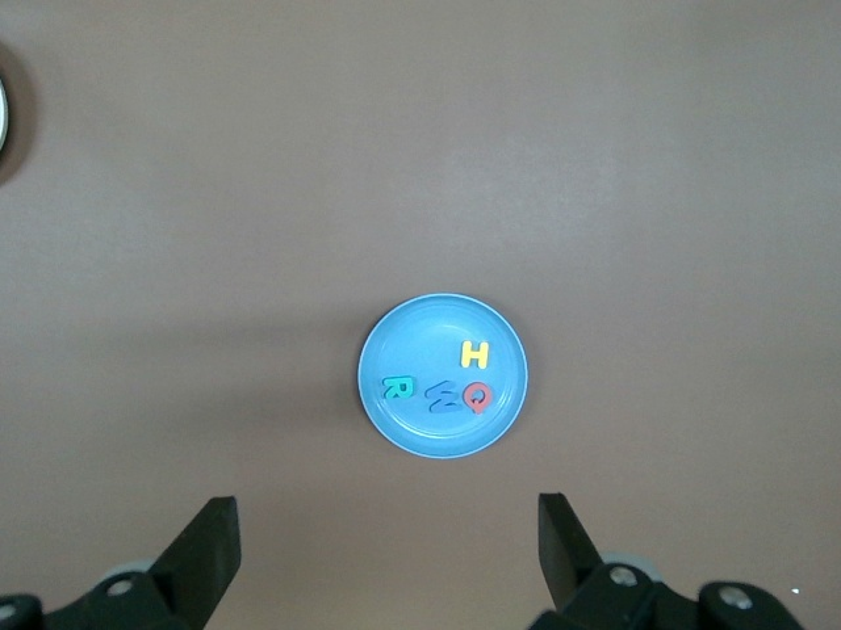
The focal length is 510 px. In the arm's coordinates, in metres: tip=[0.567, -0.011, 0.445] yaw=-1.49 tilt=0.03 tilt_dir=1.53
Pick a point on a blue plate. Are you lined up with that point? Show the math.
Blue plate: at (421, 335)
Spot straight below the gripper: (423, 325)
Offset right in the image ~ -0.003 m
Offset up in the image ~ -0.012 m
Image right, in the arm's axes = (cos(yaw), sin(yaw)) = (cos(-1.49), sin(-1.49)) = (0.081, -0.997)
Image up, in the arm's axes = (-sin(yaw), cos(yaw)) = (0.997, 0.081)
Move = offset right * image right + offset up * image up = -0.003 * (0.081, -0.997) + (-0.012) * (0.997, 0.081) = (-0.012, 0.002) m
Goal = tip + move = (0.567, -0.011) + (-0.012, 0.002) = (0.555, -0.009) m
Length of the move = sqrt((-0.012)**2 + 0.002**2) = 0.012 m
Lined up (within 0.02 m)? 0.012 < 0.02, so yes
